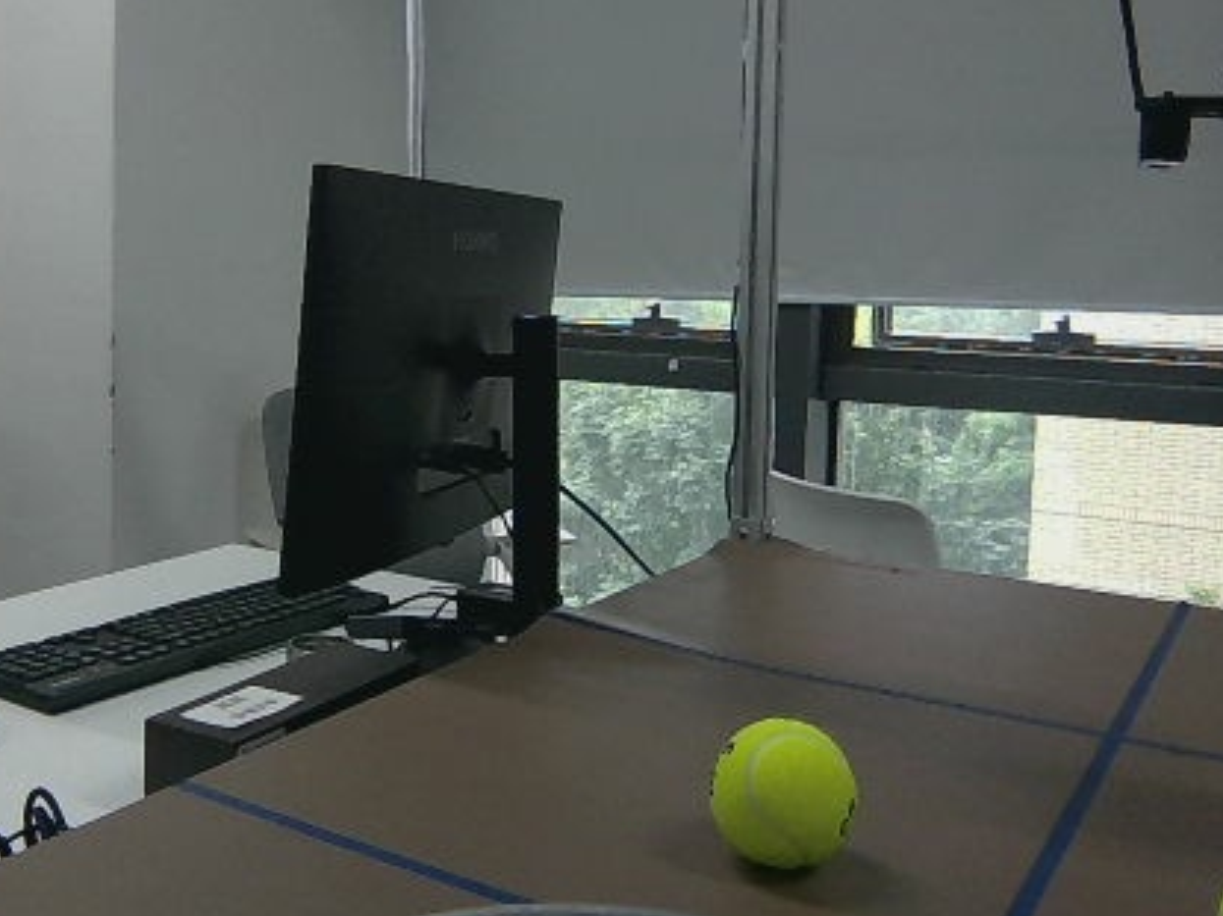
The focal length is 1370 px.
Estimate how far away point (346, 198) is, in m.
0.994
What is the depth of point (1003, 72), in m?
2.475
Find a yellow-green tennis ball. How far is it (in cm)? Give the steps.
Location: (779, 776)
Edges: (783, 720), (783, 867)
Apparent size = 867 - 720 = 147 px
True size ≈ 6.6 cm
Distance from the camera = focal length · true size / apparent size = 1370 · 6.6 / 147 = 61.5 cm
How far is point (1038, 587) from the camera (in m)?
1.204
